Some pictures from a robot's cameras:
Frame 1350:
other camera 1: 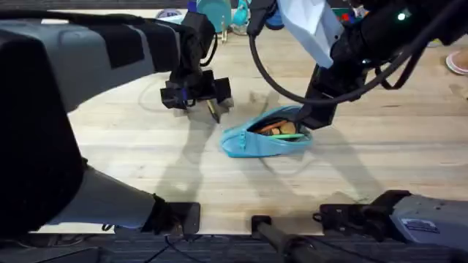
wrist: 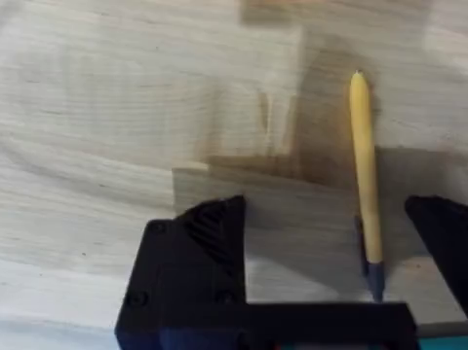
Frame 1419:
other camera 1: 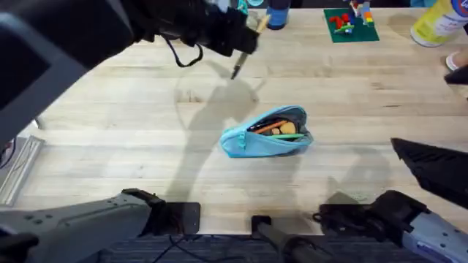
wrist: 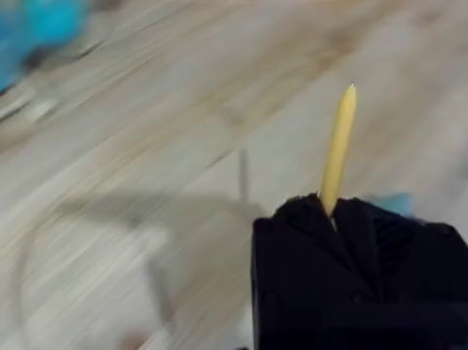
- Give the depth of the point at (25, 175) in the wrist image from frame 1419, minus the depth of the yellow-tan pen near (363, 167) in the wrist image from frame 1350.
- 7 inches
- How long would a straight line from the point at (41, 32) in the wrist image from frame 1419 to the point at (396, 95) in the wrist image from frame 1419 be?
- 17 inches
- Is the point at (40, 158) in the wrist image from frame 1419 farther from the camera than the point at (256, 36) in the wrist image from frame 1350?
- yes
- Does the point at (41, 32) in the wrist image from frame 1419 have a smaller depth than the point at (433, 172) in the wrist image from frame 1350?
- no
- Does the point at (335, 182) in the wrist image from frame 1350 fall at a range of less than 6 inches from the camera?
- no
